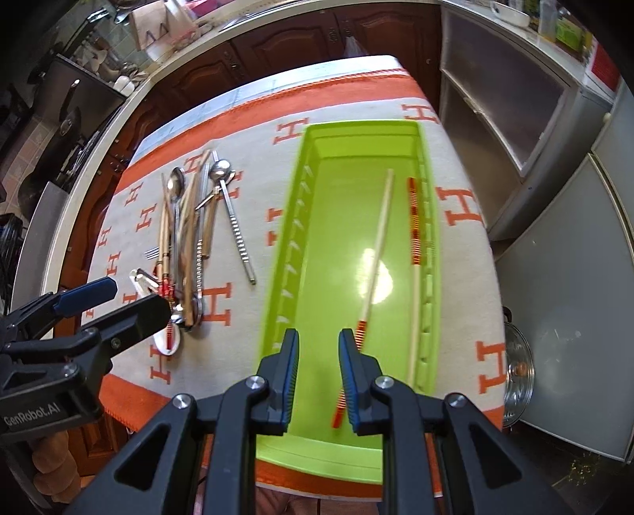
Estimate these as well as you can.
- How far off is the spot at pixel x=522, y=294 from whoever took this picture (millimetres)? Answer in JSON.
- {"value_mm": 502}
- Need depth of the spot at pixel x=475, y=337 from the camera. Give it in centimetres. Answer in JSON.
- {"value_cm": 15.8}
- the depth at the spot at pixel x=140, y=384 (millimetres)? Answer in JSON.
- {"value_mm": 225}
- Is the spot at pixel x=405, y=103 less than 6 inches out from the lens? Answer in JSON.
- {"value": false}
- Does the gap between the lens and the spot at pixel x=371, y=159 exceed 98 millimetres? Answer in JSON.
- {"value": true}
